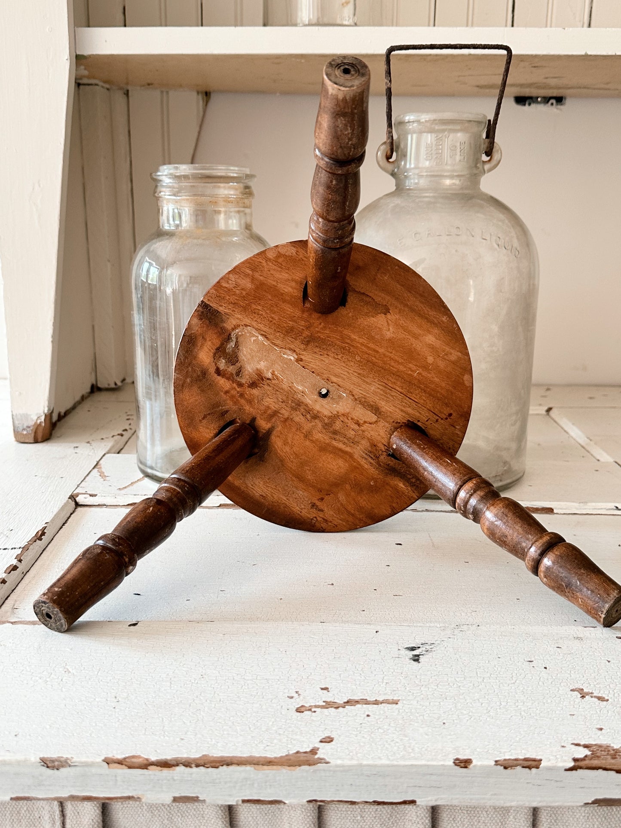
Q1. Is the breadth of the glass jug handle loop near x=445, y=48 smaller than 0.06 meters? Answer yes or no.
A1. No

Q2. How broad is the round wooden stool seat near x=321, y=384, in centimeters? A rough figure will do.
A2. The real width of the round wooden stool seat near x=321, y=384 is roughly 21 centimeters.

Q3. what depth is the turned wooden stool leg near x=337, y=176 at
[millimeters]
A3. The turned wooden stool leg near x=337, y=176 is at a depth of 697 millimeters.

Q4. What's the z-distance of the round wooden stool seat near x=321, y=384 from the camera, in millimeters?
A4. Along the camera's viewing axis, the round wooden stool seat near x=321, y=384 is 807 millimeters out.

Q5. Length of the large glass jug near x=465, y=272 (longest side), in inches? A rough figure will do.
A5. The longest measurement of the large glass jug near x=465, y=272 is around 12 inches.

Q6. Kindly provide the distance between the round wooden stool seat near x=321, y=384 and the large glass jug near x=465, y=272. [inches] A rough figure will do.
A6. In the real scene, the round wooden stool seat near x=321, y=384 and the large glass jug near x=465, y=272 are separated by 8 inches, point to point.

